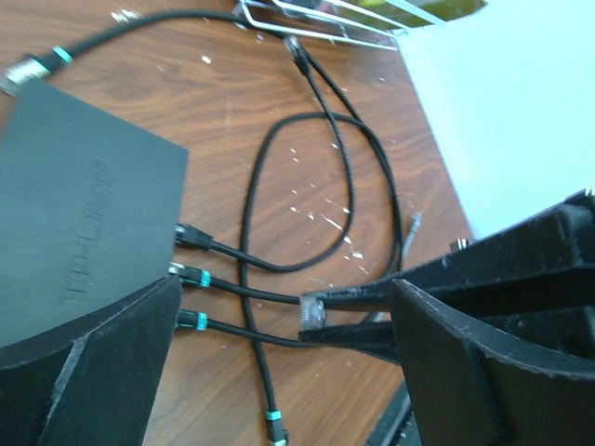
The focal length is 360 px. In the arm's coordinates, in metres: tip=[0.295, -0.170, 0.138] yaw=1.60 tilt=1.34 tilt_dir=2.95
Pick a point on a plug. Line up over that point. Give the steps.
Plug: pixel (313, 311)
Where the gripper would land: (151, 321)
Error right in the image ≈ 0.026 m
Error up in the image ≈ -0.006 m (measured parallel to the ground, though from here the point appears above the landing spot)
Image right, in the arm's axes = (cos(yaw), sin(yaw)) = (cos(1.60), sin(1.60)) = (-0.029, 1.000)
Image up, in the arm's axes = (-sin(yaw), cos(yaw)) = (-1.000, -0.029)
Move = error right × image right + error up × image up = 0.026 × (-0.029, 1.000) + (-0.006) × (-1.000, -0.029) = (0.005, 0.026) m
New position = tip + move = (0.295, -0.170) + (0.005, 0.026) = (0.300, -0.144) m
Length of the move = √(0.005² + 0.026²) = 0.026 m
Lined up before the move (within 0.02 m)? 0.026 ≥ 0.02, so no
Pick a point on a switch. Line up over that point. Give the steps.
Switch: pixel (74, 195)
Where the gripper would land: (151, 321)
Error right in the image ≈ -0.064 m
Error up in the image ≈ 0.058 m
Image right, in the arm's axes = (cos(yaw), sin(yaw)) = (cos(1.60), sin(1.60)) = (-0.029, 1.000)
Image up, in the arm's axes = (-sin(yaw), cos(yaw)) = (-1.000, -0.029)
Move = error right × image right + error up × image up = -0.064 × (-0.029, 1.000) + 0.058 × (-1.000, -0.029) = (-0.056, -0.066) m
New position = tip + move = (0.295, -0.170) + (-0.056, -0.066) = (0.239, -0.236) m
Length of the move = √((-0.056)² + (-0.066)²) = 0.087 m
Lined up before the move (within 0.02 m)? 0.087 ≥ 0.02, so no
